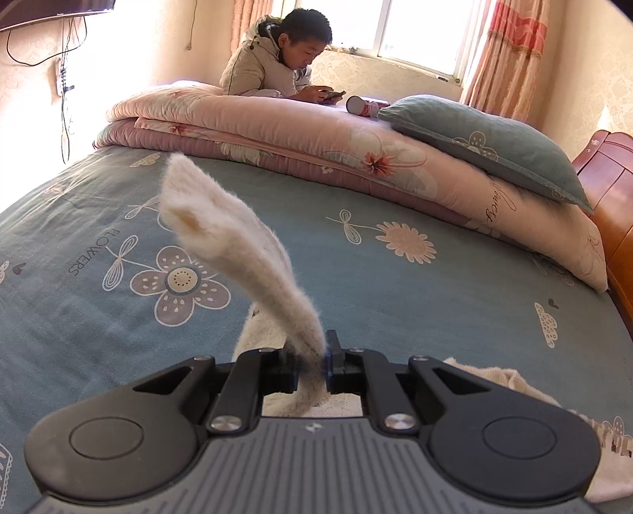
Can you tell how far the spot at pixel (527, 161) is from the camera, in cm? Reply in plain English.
The depth of the spot at pixel (527, 161) is 63.9 cm.

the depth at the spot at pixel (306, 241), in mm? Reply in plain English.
Along the camera's viewing axis, the spot at pixel (306, 241) is 572 mm out.

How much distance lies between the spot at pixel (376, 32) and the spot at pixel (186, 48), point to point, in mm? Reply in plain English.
The estimated distance from the spot at pixel (186, 48) to the spot at pixel (376, 32) is 1419 mm.

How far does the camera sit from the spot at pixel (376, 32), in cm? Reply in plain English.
Relative to the camera, the spot at pixel (376, 32) sits at a depth of 162.5 cm.

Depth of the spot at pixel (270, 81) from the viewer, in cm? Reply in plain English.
The spot at pixel (270, 81) is at a depth of 94.8 cm.

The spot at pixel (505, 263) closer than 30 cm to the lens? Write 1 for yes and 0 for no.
0

